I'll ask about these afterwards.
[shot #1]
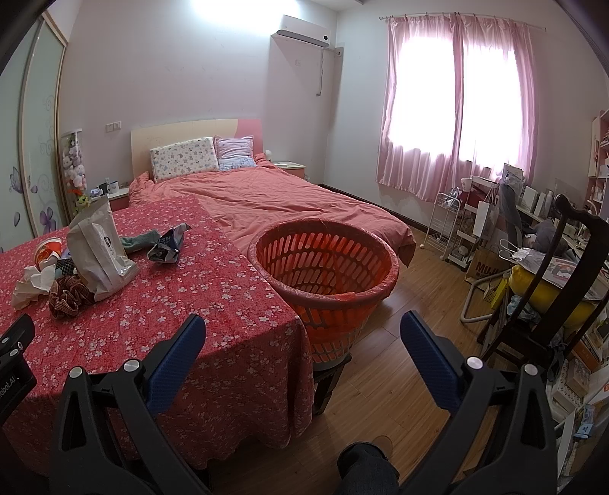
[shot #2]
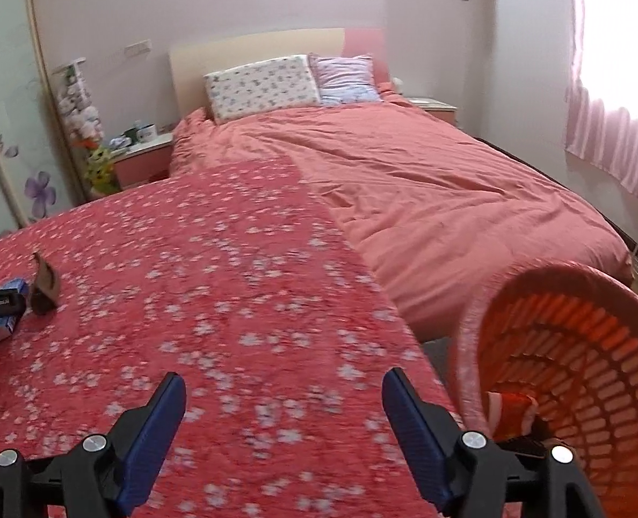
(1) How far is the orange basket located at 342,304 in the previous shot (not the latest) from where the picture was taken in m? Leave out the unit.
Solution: 0.31
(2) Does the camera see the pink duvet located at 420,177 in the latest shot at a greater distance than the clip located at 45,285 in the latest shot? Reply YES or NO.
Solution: YES
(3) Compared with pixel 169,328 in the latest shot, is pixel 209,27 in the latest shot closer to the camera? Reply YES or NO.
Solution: NO
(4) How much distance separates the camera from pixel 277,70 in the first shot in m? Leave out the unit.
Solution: 2.24
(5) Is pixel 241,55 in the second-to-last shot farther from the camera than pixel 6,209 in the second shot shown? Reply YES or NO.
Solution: YES
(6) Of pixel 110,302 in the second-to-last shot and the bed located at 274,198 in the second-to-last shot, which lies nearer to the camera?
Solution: pixel 110,302 in the second-to-last shot
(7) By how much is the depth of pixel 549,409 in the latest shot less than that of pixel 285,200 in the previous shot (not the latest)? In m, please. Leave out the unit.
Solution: 1.14
